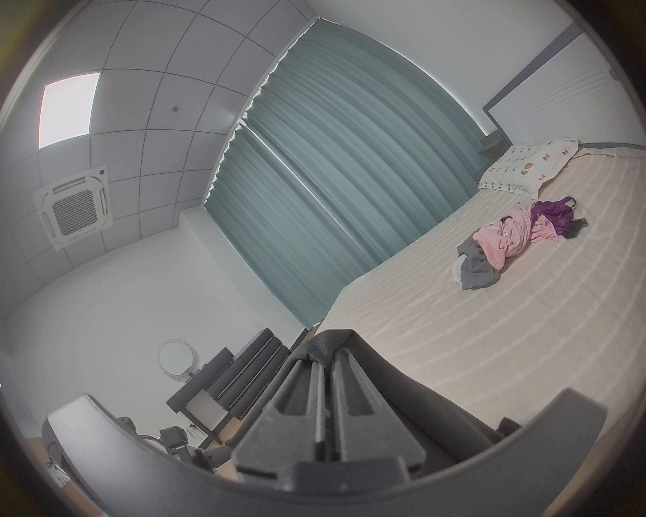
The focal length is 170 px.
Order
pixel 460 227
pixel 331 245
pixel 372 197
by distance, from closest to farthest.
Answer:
pixel 460 227
pixel 372 197
pixel 331 245

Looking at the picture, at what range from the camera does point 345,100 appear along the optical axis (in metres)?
1.34

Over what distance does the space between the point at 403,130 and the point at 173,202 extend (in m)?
3.15

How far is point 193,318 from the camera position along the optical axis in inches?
78.40

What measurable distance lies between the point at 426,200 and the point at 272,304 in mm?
2510

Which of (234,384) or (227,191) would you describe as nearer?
(234,384)

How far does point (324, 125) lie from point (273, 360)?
2.94 meters

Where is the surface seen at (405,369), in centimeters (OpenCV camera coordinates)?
(24.3, 32.3, 42.8)

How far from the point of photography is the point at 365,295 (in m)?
1.18

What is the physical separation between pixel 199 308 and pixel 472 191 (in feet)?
11.54

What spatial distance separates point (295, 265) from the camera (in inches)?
92.70

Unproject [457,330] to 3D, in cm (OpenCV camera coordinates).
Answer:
(38.3, 20.2, 39.6)

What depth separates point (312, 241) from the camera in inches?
82.58

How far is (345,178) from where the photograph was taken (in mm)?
1659

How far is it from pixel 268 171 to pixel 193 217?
5.414 feet

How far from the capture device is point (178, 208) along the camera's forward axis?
2287 millimetres

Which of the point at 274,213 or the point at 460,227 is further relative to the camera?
the point at 274,213

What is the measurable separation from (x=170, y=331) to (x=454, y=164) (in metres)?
3.68

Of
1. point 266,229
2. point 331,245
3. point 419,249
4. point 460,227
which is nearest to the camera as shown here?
point 460,227

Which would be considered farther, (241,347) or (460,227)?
(241,347)

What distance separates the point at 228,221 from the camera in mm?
2596

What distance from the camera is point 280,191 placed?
79.12 inches

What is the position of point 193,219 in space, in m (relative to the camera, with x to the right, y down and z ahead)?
(-2.166, -0.660, 2.481)
